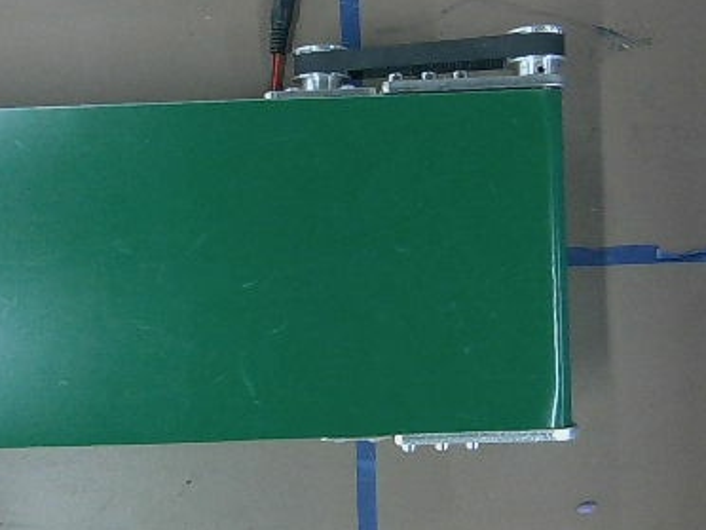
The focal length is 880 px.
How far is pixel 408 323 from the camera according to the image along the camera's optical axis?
0.384 metres

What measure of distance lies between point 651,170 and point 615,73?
0.053 meters

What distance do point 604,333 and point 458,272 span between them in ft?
0.377

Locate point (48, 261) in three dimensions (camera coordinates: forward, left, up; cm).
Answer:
(37.9, 13.3, 0.2)

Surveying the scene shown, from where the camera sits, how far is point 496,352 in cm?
38.5

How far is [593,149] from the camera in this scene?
0.453m

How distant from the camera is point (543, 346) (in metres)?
0.386

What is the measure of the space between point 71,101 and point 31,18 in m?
0.047

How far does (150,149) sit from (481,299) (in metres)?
0.158

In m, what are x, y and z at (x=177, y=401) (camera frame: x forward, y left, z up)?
(0.381, 0.077, -0.060)

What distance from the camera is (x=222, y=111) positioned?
0.379 meters

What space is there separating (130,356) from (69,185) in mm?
79

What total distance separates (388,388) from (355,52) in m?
0.152

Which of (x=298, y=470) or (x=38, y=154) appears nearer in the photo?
(x=38, y=154)

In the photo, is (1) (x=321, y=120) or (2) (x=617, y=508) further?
(2) (x=617, y=508)

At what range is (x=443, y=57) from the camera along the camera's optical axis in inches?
15.21

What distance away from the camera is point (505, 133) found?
38.3 cm

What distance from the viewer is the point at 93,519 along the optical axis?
45.1 cm

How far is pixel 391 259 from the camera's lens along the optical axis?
1.259 feet

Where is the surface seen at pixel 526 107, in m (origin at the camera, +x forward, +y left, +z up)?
(0.383, -0.075, 0.069)

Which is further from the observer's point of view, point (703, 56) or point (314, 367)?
point (703, 56)
